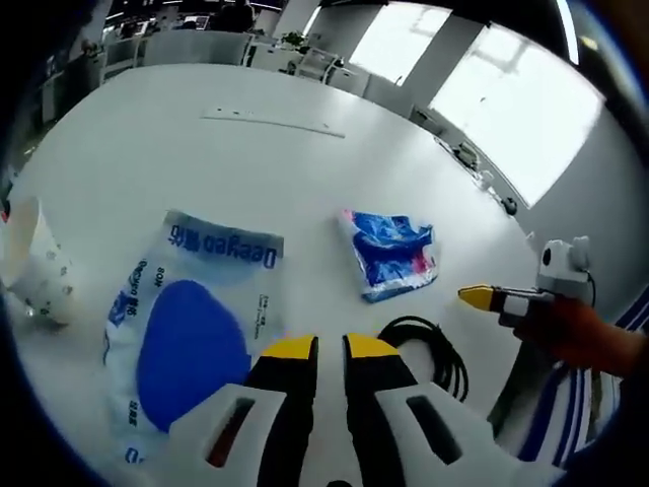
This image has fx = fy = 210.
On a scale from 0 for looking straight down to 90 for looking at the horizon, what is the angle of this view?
44 deg

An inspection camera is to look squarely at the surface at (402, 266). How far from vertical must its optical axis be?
15 deg

